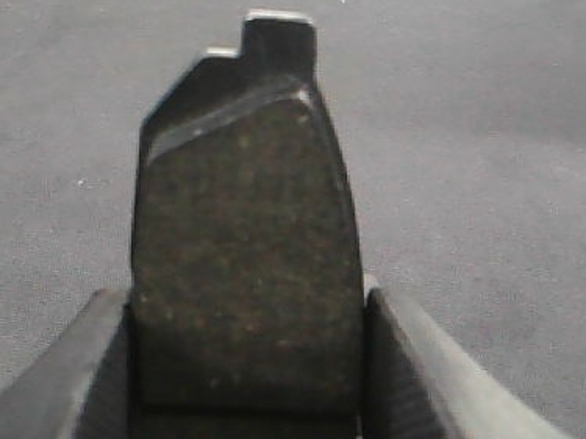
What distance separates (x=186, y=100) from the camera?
117mm

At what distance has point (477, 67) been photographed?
752 millimetres

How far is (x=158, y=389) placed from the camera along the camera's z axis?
12.0 centimetres

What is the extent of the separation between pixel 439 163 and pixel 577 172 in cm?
10.4

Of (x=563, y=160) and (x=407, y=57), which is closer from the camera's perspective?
(x=563, y=160)

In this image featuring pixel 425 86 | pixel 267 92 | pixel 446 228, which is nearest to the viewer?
pixel 267 92

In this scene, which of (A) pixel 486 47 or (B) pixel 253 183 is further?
(A) pixel 486 47

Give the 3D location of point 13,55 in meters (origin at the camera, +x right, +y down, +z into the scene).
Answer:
(-0.281, -0.164, 0.751)

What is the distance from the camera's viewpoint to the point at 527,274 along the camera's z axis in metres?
0.523

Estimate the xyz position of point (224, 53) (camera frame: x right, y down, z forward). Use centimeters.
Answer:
(-1.1, -2.6, 12.0)

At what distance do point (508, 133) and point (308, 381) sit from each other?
572 millimetres

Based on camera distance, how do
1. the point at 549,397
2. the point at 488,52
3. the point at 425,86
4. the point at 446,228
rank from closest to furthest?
the point at 549,397 < the point at 446,228 < the point at 425,86 < the point at 488,52

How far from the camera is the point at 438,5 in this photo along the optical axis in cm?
86.7

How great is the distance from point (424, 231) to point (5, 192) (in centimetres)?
31.2

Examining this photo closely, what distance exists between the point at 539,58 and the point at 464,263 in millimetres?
331

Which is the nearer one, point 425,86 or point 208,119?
point 208,119

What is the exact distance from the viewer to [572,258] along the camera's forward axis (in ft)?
1.761

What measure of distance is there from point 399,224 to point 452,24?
356 millimetres

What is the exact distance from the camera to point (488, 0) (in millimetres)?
882

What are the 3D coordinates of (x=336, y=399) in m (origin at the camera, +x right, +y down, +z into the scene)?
(0.007, 0.028, 0.124)

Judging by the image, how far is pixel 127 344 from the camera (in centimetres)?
10.5

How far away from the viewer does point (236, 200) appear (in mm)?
118

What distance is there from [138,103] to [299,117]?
1.924 feet
